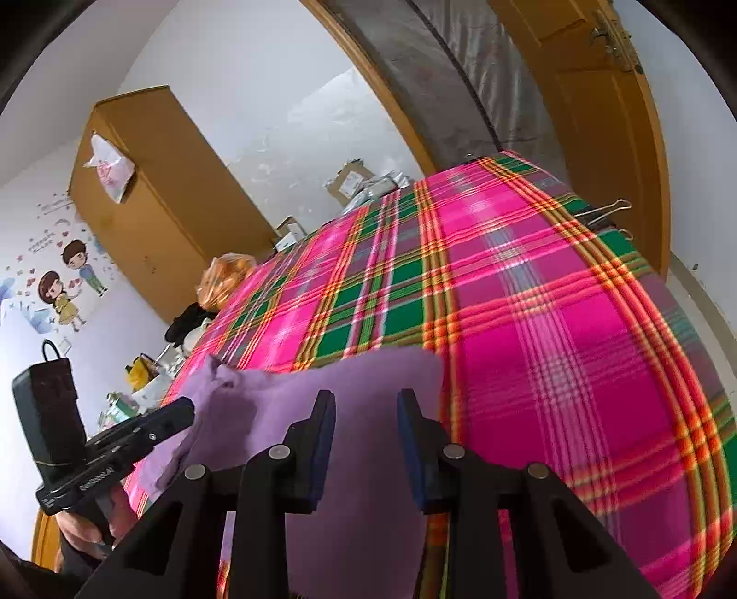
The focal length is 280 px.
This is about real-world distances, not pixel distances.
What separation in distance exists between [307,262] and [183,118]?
1.566m

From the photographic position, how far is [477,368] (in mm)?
166

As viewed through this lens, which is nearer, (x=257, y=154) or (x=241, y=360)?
(x=241, y=360)

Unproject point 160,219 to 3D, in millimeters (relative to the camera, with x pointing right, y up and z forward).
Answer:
(-971, 498, 1013)

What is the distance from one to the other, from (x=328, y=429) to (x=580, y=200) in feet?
1.066

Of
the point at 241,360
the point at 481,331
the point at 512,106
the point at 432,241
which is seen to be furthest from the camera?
the point at 512,106

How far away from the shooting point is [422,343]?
0.688 feet

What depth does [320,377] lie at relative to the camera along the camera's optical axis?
0.681 feet

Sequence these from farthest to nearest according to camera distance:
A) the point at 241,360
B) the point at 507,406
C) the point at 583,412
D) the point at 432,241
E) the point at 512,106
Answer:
the point at 512,106 > the point at 241,360 > the point at 432,241 > the point at 507,406 > the point at 583,412

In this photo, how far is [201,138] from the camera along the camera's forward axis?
1.197m

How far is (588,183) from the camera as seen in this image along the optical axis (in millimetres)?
929

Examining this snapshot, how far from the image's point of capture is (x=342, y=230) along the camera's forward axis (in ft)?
1.850

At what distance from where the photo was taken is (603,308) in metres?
0.135

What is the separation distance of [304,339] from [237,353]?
0.159m

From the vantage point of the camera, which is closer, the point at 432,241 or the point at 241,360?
the point at 432,241

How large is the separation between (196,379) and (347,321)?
0.829ft

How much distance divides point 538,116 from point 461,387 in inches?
68.23

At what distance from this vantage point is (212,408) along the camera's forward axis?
25.2cm

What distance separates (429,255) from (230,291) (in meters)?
0.908

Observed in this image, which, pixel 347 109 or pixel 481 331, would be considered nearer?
pixel 481 331

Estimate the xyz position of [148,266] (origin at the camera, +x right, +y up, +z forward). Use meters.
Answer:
(-1.243, 0.329, 1.243)

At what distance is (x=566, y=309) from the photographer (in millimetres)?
154

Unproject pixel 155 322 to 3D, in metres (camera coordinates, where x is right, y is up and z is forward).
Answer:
(-1.435, 0.009, 1.536)
